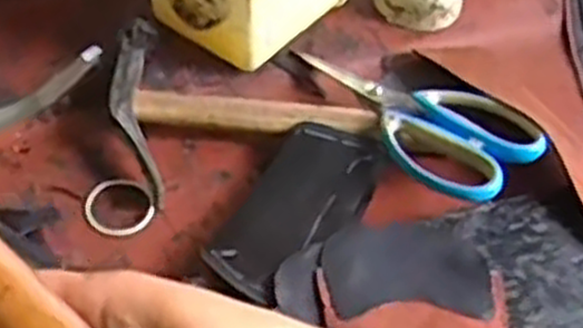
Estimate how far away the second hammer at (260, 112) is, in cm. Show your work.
Edge pixels: (118, 33), (372, 134)
Physical size across the line of sight ≈ 19.0 cm
Size in the image = √((372 - 118)² + (134 - 33)²) = 273 px
Focal length ≈ 890 px
Distance = focal length × physical size / size in the image = 890 × 19.0 / 273 = 61.9 cm
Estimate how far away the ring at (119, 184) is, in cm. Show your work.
Edge pixels: (83, 208), (156, 208)
Physical size across the line of sight ≈ 4.7 cm
Size in the image = 156 - 83 = 73 px
Distance = focal length × physical size / size in the image = 890 × 4.7 / 73 = 57.3 cm
